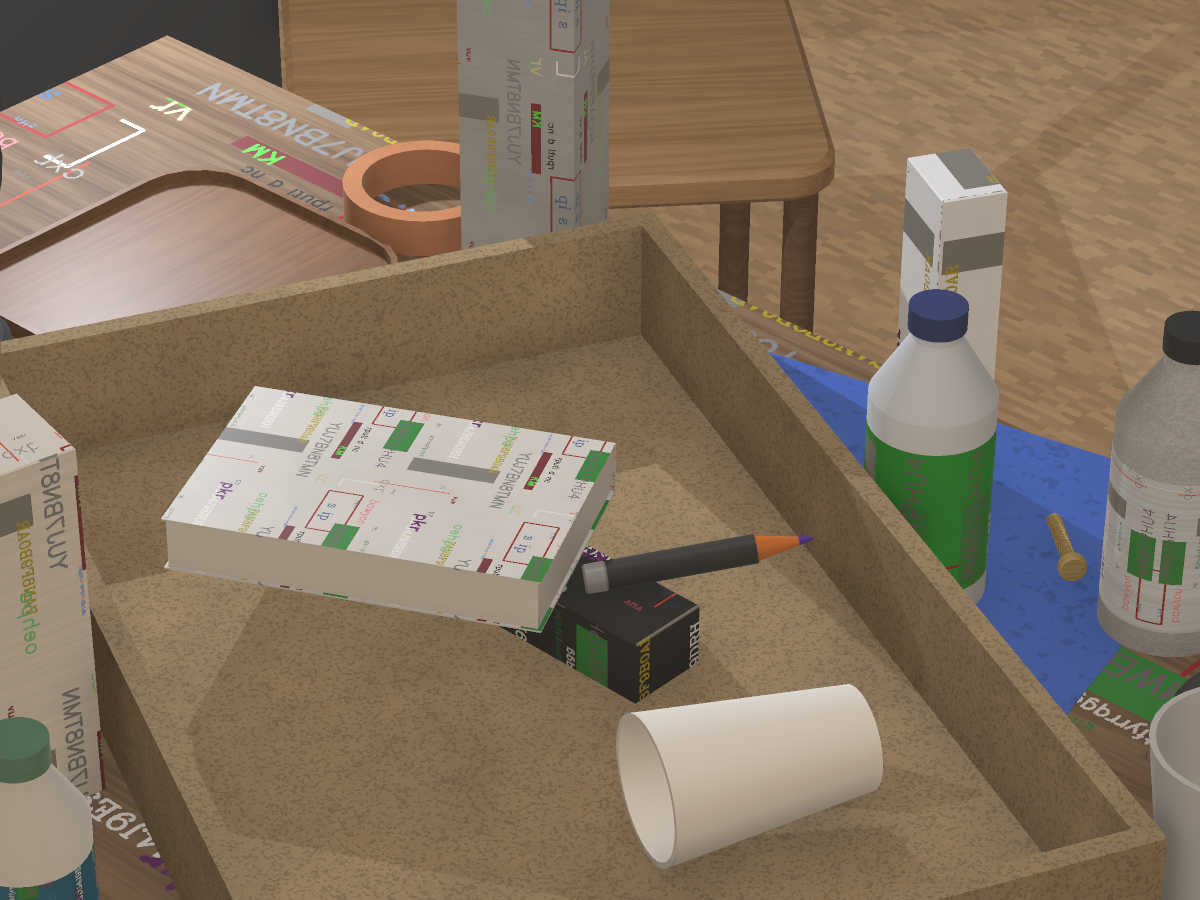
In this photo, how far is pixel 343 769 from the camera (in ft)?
6.037

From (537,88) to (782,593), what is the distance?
34.6 cm

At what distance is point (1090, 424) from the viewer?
11.685ft

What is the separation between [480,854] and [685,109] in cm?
141.4

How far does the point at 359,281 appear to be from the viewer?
2.084 metres

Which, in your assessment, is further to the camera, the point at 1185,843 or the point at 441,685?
the point at 441,685

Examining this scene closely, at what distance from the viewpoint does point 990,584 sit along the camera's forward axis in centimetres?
197.6

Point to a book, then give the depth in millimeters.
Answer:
(392, 508), 1906 millimeters

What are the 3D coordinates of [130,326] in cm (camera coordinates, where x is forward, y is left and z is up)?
(204.4, 25.4, 6.7)

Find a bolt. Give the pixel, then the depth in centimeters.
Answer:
(1069, 559), 197.0 centimeters

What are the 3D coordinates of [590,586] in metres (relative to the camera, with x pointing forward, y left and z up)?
(1.891, 0.005, -0.068)

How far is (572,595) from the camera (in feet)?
6.228

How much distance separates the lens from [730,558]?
189.3cm

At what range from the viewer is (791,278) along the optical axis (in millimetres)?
3093

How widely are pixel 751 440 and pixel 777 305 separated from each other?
1.705m

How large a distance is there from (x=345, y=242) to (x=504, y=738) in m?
0.493

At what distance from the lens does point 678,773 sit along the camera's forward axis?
5.693 ft

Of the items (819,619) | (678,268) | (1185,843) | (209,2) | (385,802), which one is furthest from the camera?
(209,2)

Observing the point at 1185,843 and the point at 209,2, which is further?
the point at 209,2
